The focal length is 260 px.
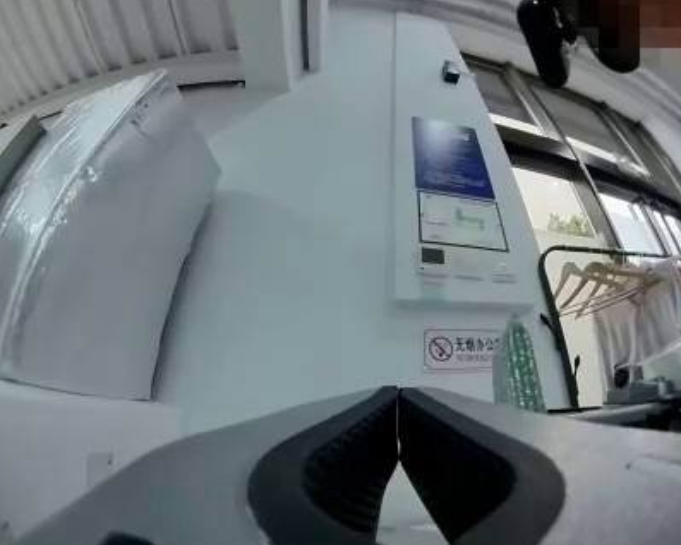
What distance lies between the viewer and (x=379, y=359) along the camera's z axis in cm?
62.2

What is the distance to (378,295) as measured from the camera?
2.272 ft

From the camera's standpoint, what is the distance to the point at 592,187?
1210mm

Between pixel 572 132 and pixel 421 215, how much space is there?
2960mm

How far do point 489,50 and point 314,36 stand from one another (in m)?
2.786

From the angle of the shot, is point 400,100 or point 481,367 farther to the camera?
point 400,100

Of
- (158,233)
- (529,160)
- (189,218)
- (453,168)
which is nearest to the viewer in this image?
(158,233)

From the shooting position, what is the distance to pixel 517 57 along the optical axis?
2231 mm

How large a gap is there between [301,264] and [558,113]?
357.2cm

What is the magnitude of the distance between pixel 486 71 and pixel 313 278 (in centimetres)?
356.1

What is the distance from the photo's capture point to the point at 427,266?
0.682 metres

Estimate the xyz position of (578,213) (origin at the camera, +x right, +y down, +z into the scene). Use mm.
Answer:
(1586, -401, 1257)

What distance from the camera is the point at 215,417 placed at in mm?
562

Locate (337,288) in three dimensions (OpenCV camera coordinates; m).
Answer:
(-0.010, 0.044, 0.703)

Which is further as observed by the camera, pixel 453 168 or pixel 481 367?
pixel 453 168

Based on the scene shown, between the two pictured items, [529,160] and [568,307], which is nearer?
[568,307]

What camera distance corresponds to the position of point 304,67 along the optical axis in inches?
49.79

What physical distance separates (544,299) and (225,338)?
0.909 metres

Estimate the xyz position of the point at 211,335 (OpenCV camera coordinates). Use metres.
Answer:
(-0.334, 0.160, 0.651)

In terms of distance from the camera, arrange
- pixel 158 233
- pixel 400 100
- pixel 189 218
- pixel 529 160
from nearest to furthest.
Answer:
pixel 158 233 → pixel 189 218 → pixel 400 100 → pixel 529 160

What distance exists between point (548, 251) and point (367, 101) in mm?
1047

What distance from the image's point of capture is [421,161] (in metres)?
0.876

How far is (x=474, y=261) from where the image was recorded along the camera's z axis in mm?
685
